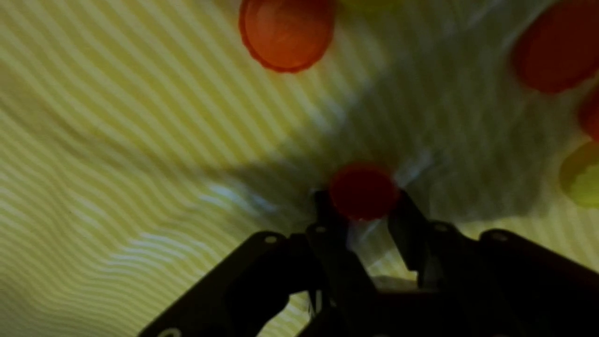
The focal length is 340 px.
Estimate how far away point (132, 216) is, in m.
0.171
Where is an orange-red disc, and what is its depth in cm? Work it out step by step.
Position in the image: (286, 34)
Opposite edges: (241, 36), (332, 36)
Size in the image = 332 - 241 = 91 px
Real size ≈ 3.2 cm
Distance = focal length × real size / size in the image = 340 × 3.2 / 91 = 12.0 cm
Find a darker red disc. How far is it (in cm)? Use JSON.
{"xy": [557, 52], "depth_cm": 11.6}
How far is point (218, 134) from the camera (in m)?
0.144
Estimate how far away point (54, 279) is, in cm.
20.1
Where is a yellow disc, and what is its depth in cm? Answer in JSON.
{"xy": [581, 175], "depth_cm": 14.3}
